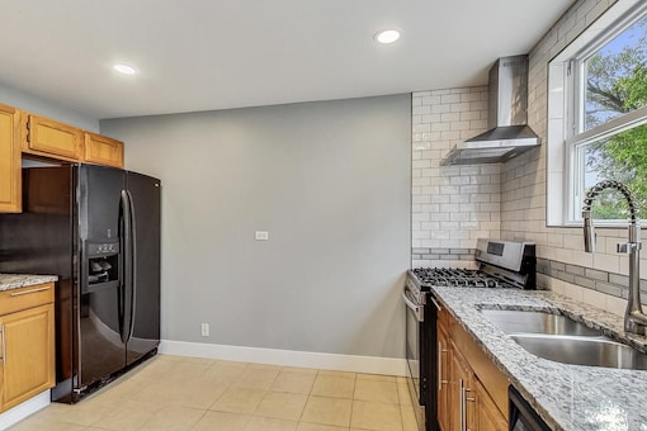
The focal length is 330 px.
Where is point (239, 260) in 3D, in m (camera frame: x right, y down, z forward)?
(-0.84, 0.45, 3.20)

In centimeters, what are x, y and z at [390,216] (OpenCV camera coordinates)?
(58, 2, 302)

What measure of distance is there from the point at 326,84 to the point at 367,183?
35.6 inches

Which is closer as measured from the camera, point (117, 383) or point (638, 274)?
point (638, 274)

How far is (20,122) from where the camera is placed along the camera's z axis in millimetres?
2362

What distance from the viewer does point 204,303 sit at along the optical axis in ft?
10.5

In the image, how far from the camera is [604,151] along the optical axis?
6.14ft

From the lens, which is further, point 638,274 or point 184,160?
point 184,160

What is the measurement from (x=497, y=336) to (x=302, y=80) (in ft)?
7.42

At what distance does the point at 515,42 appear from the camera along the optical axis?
229 cm

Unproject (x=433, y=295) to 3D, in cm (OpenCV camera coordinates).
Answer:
(67, 51, 208)

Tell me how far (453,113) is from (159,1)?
233 centimetres

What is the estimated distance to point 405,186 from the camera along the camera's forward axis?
9.90ft

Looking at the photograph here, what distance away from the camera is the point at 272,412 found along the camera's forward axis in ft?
7.49

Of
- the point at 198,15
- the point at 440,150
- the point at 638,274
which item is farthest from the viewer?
the point at 440,150

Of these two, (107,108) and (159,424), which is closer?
(159,424)

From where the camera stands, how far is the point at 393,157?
305 cm

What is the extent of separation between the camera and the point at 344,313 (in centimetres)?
302

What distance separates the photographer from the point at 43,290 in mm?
2220

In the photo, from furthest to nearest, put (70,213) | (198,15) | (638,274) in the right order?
1. (70,213)
2. (198,15)
3. (638,274)

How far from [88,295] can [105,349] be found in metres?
0.49

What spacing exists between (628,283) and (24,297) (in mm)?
3349

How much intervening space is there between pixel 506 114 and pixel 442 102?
2.03 ft
